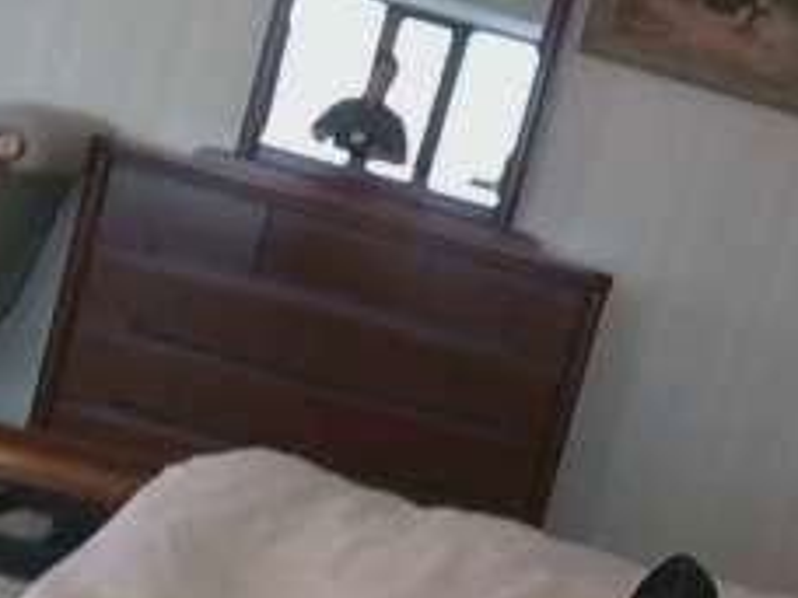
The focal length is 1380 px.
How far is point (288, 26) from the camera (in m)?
3.39
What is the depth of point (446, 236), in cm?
305.7
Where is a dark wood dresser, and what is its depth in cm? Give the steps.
Location: (246, 302)
Edge pixels: (63, 281), (578, 387)
Size in pixels = √((578 - 63)² + (387 - 281)²) = 526 px
Actual size ≈ 114.9 cm
Distance from the camera = focal length × actual size / size in pixels = 1380 × 114.9 / 526 = 301.4 cm
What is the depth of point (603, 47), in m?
3.50
